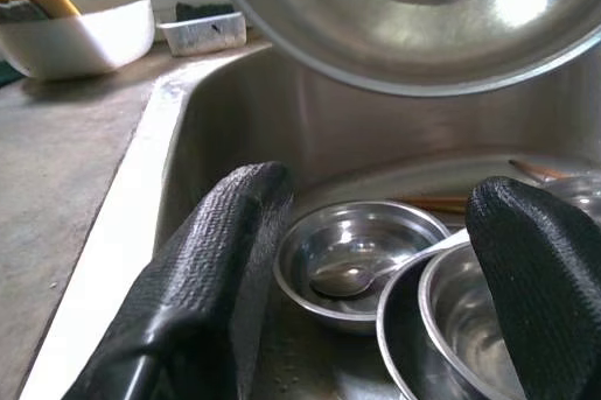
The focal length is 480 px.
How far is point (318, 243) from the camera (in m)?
0.43
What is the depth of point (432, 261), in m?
0.29
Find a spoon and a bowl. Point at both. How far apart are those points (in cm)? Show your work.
Spoon: pixel (344, 280), depth ≈ 40.0 cm
Bowl: pixel (93, 43), depth ≈ 39.4 cm
Difference across the image ≈ 28.8 cm
Depth difference = 40.0 - 39.4 = 0.6 cm
Total distance = sqrt(difference across the image^2 + depth difference^2) = sqrt(28.8^2 + 0.6^2) = 28.8 cm
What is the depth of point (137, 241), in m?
0.18
